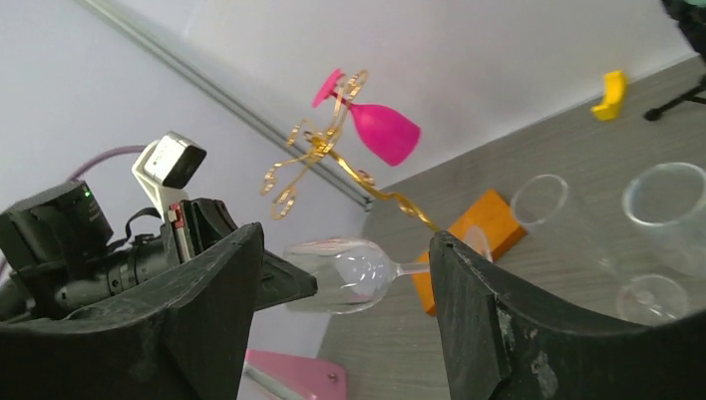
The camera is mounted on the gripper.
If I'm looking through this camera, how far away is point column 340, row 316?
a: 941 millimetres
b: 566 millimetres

a

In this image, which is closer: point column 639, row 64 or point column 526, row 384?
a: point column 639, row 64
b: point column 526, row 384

b

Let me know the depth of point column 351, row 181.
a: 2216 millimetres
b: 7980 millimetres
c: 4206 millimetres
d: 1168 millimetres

d

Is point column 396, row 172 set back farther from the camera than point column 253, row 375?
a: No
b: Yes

b

